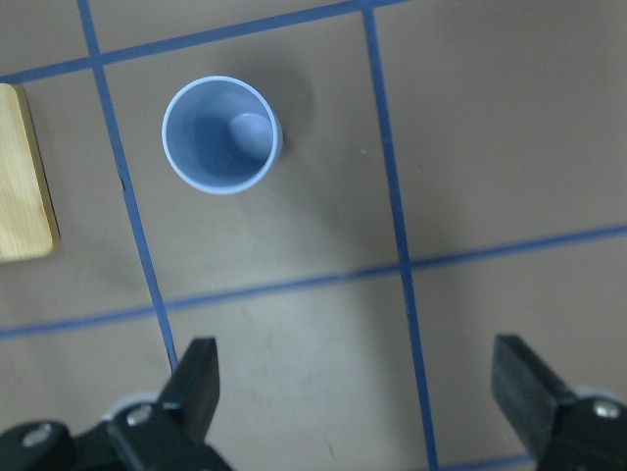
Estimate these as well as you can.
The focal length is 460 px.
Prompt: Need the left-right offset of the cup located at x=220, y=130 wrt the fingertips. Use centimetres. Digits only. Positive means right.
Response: -10.4

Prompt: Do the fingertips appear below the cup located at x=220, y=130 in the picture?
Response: yes

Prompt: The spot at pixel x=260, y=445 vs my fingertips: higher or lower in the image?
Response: lower

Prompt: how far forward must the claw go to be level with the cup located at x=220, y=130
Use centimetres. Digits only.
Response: 25.5

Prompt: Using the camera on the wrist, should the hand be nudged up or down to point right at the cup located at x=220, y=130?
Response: up

